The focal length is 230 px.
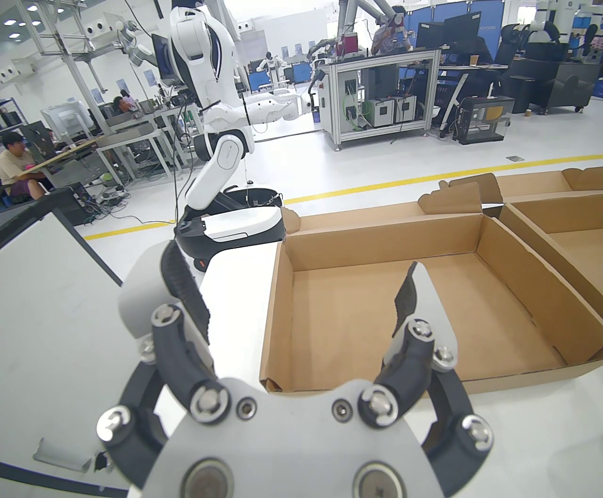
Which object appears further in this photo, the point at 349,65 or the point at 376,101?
the point at 376,101

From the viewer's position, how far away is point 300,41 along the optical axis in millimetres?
4221

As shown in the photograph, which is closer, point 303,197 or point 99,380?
point 99,380

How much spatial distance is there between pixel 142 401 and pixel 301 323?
0.256 metres

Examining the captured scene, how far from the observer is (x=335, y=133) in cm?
283.5

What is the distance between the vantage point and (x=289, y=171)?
268.4cm

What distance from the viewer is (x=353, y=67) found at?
94.01 inches

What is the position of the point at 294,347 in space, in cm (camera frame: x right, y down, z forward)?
(0.2, 12.1, 28.6)

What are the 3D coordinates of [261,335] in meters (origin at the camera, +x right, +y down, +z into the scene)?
(-0.046, 0.119, 0.322)

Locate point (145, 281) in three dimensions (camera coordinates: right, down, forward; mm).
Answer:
(-57, 12, 86)

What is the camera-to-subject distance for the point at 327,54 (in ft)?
9.275

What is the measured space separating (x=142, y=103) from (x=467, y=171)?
441.5 cm

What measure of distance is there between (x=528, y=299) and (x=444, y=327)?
29.1 centimetres

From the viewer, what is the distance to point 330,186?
88.78 inches

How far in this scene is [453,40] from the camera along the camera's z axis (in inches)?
85.75

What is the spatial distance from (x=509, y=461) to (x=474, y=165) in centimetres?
269.3

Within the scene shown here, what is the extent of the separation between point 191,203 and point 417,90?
319.0cm

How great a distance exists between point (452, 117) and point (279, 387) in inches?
144.50

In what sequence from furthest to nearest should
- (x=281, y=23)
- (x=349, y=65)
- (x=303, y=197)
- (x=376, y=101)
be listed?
1. (x=281, y=23)
2. (x=376, y=101)
3. (x=349, y=65)
4. (x=303, y=197)

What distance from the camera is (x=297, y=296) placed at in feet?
1.147

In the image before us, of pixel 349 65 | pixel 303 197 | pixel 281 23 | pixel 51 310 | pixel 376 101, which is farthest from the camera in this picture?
pixel 281 23

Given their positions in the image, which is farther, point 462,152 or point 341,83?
point 341,83

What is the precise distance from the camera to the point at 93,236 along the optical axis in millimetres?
2382
